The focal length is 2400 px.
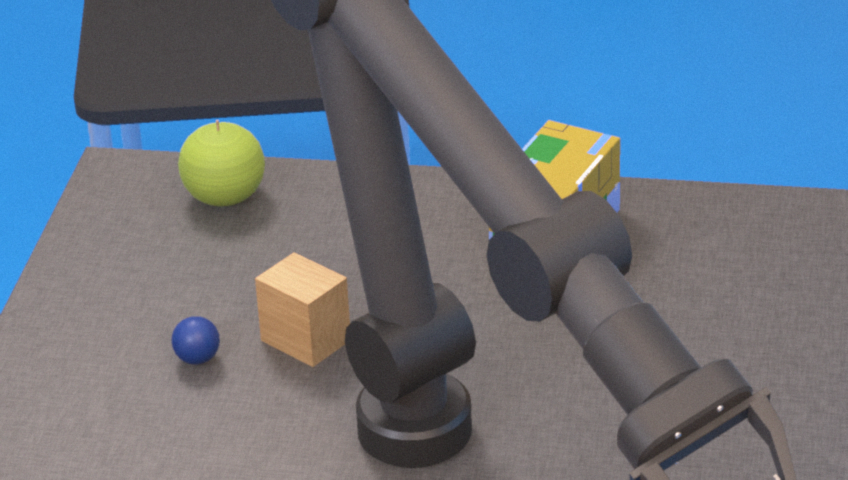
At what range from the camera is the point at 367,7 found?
1.691 meters

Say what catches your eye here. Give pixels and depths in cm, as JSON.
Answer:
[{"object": "block", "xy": [303, 309], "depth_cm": 194.7}]

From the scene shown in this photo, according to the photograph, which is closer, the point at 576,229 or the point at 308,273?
the point at 576,229

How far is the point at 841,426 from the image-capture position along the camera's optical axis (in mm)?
1887

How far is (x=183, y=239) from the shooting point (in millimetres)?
2136

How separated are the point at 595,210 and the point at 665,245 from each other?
44.8 cm

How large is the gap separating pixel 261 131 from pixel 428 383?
2033 millimetres

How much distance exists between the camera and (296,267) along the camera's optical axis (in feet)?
6.505

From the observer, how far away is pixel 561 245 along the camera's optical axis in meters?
1.638

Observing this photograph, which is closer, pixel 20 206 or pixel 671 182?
pixel 671 182

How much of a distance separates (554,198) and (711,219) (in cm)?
49.2

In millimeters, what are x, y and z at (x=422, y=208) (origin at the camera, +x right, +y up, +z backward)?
(-1, 28, -2162)

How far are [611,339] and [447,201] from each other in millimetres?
577

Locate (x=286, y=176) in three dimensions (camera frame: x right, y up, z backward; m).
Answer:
(-0.127, 0.058, -2.214)

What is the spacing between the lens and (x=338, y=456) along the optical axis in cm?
188.0

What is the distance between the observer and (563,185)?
2.045 metres

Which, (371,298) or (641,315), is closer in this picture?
(641,315)

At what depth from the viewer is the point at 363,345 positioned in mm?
1829
